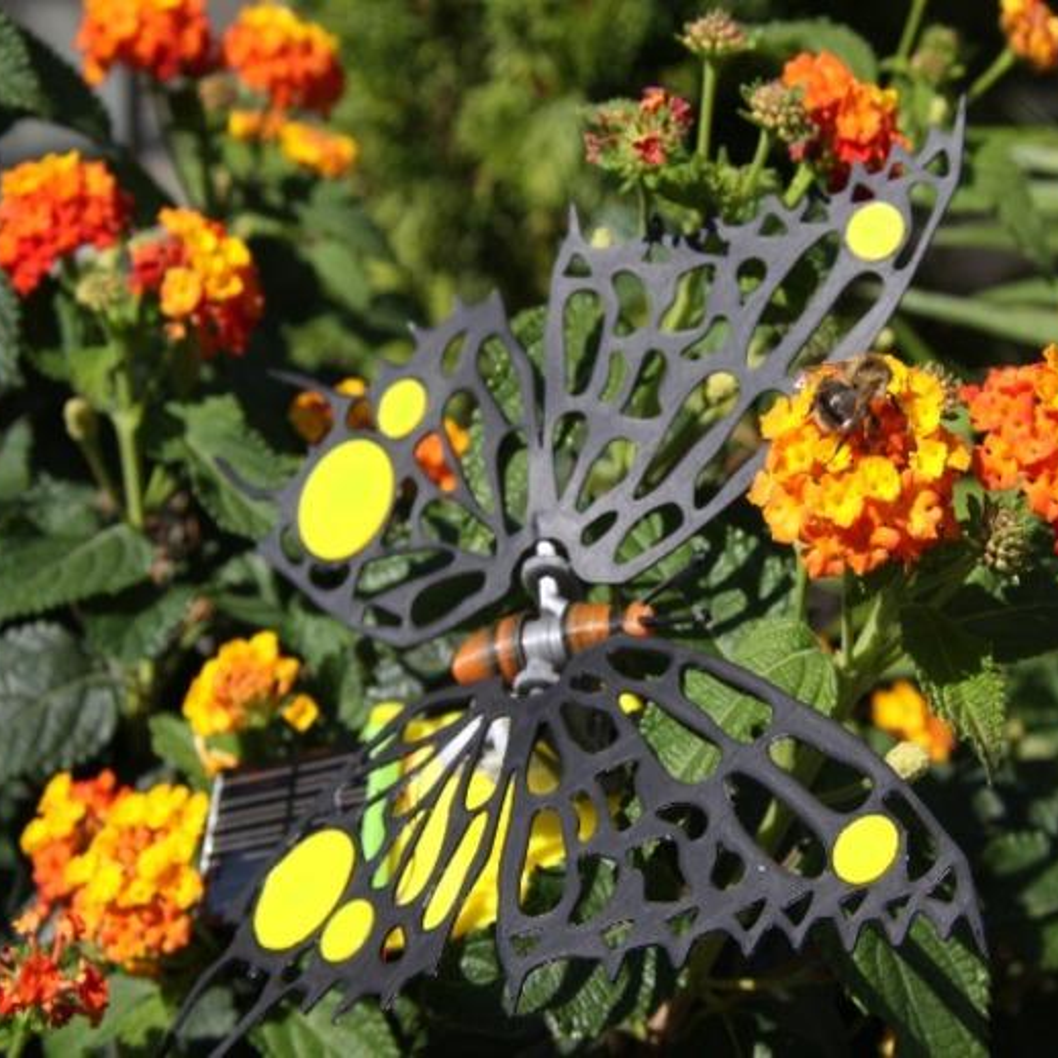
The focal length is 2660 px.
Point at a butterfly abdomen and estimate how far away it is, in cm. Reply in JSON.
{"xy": [544, 640], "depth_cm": 46.5}
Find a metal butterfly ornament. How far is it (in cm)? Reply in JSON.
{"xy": [574, 642], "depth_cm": 46.1}
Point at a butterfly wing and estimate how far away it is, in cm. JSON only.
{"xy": [711, 818], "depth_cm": 41.1}
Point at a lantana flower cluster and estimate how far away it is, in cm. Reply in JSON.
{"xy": [862, 474], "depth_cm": 41.4}
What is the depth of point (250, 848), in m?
0.514
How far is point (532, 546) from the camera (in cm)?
47.8
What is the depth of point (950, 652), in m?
0.449
